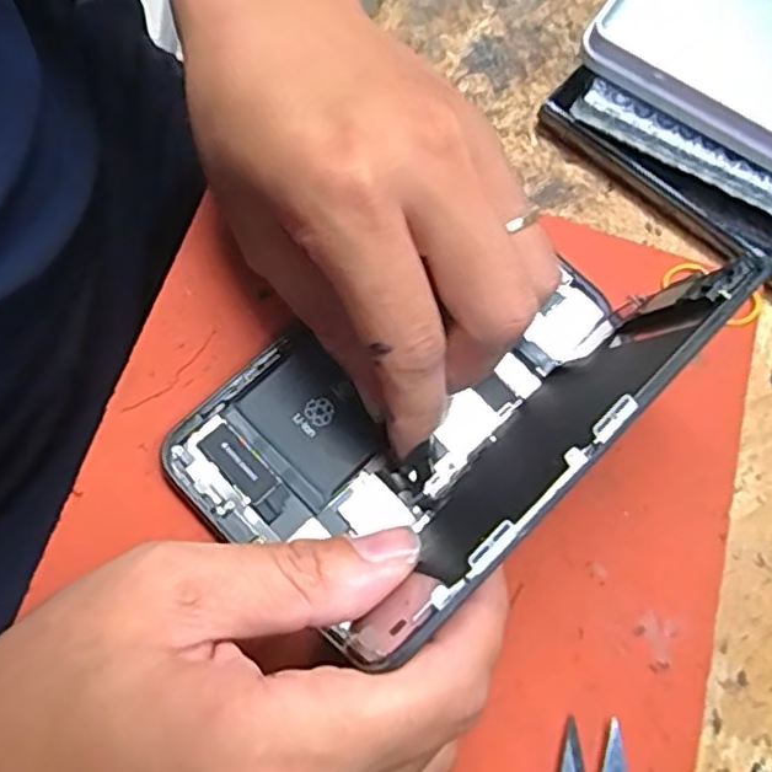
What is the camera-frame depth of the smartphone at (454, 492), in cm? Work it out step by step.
Edge pixels: (756, 255), (357, 668)
Physical size across the view ≈ 16.7 cm
Apparent size = √((756 − 357)² + (668 − 255)²) = 574 px
Focal length ≈ 760 px
Distance = focal length × physical size ÷ apparent size = 760 × 16.7 ÷ 574 = 22.1 cm
